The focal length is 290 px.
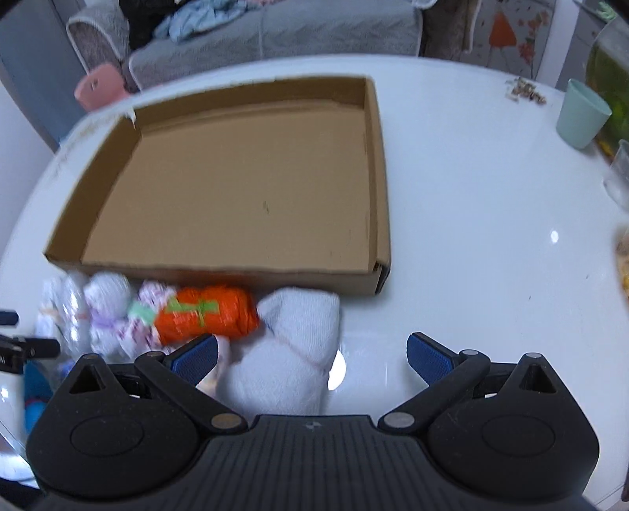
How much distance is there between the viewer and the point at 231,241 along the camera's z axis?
0.211 m

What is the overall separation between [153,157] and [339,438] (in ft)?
1.058

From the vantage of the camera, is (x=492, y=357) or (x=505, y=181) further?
(x=505, y=181)

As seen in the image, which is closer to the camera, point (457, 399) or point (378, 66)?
point (457, 399)

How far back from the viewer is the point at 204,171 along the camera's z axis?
0.241 m

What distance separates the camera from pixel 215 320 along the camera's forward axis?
0.527 ft

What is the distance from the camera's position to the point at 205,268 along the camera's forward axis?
0.169 metres

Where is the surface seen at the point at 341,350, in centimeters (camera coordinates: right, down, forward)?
(1.2, 4.8, 17.4)

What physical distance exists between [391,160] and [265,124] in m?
0.128

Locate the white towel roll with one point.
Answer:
(290,345)

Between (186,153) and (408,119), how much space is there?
234 mm

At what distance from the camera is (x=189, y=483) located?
1.43 inches

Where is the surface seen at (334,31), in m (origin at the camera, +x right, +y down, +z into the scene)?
(0.037, -0.680, 0.609)

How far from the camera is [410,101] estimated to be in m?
0.288

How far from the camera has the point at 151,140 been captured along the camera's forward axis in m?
0.273

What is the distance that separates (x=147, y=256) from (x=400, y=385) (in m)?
0.217

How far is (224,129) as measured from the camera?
26.0 cm

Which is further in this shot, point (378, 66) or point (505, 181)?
point (378, 66)
